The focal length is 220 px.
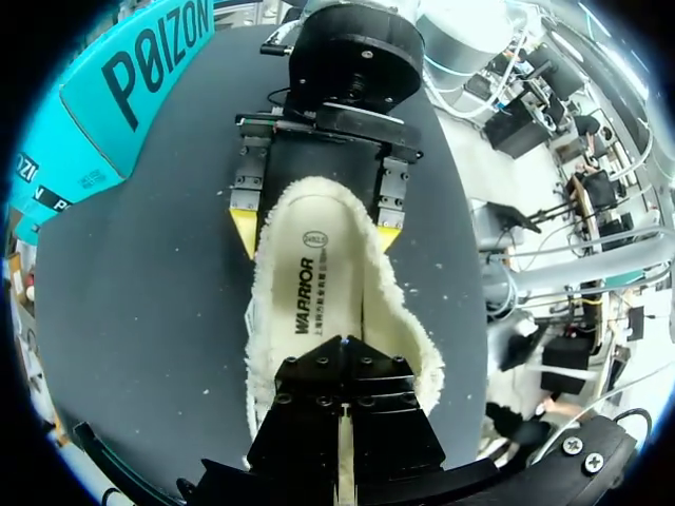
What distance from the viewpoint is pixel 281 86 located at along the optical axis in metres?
0.208

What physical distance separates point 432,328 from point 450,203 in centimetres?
14.5

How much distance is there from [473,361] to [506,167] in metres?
2.281

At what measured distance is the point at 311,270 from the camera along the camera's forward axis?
0.499ft

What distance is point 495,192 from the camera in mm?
1441

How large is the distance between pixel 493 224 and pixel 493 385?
1110 mm

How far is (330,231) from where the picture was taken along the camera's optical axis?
154mm

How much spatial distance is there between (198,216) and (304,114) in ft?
0.389

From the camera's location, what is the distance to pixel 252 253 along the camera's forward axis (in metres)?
0.143

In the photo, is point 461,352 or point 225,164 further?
point 461,352

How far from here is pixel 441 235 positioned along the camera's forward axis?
0.223 meters

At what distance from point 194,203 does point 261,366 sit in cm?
15.0

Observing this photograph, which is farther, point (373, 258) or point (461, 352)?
point (461, 352)

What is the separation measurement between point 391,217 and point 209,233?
0.146 m

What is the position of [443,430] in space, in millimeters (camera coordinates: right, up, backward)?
(114, -197, -179)

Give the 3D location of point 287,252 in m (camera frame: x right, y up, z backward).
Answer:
(-0.038, 0.004, -0.149)

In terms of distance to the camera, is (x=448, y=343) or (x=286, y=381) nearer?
(x=286, y=381)

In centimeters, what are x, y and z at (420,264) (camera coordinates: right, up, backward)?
(7.4, -0.5, -20.7)

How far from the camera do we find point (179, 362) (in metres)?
0.130

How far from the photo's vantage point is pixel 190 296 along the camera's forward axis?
0.145m

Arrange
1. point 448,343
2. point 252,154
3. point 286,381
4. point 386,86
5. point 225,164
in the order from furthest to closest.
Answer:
point 448,343, point 225,164, point 252,154, point 386,86, point 286,381

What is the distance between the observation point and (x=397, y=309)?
115mm

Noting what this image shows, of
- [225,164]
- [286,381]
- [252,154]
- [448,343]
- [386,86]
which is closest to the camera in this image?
[286,381]
